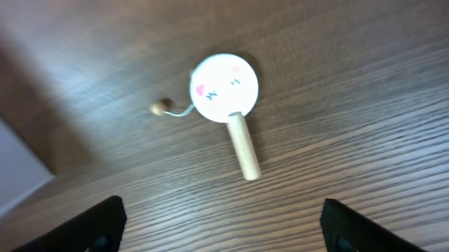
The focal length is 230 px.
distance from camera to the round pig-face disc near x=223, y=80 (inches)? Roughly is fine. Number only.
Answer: 7
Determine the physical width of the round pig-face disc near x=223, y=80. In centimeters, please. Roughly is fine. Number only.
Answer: 5
